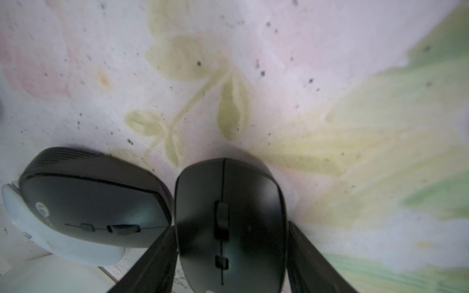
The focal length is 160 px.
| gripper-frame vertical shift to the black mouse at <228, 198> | up: 3 cm |
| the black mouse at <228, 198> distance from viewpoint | 7 cm |
